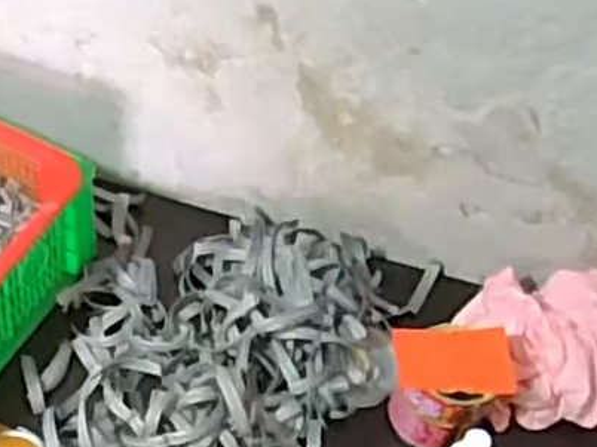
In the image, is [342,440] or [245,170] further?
[245,170]

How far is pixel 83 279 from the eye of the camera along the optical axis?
0.74 m

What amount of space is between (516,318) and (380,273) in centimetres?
11.2

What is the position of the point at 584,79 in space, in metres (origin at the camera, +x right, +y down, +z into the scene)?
(0.184, -0.093, 0.653)

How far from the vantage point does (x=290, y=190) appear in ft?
2.56

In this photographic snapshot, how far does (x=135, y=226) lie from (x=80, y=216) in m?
0.08

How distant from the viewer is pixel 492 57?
65.3cm

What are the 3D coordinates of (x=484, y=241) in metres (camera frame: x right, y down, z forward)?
(0.148, 0.015, 0.787)

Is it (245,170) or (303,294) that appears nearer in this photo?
(303,294)

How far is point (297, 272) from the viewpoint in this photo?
0.72m

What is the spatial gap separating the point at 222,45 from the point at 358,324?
22.7cm

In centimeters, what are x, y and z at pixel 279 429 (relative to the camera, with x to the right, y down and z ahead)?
(-1.3, 14.6, 66.8)

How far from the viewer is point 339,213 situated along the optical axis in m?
0.79

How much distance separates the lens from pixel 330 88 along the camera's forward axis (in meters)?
0.71

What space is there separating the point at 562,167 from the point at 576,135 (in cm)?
3.1

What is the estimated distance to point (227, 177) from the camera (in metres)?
0.79

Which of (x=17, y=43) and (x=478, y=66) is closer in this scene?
(x=478, y=66)

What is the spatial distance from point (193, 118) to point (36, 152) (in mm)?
133

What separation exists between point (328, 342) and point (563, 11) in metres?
0.27

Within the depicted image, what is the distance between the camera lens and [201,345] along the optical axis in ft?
2.31

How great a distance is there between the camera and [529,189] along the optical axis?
28.92 inches
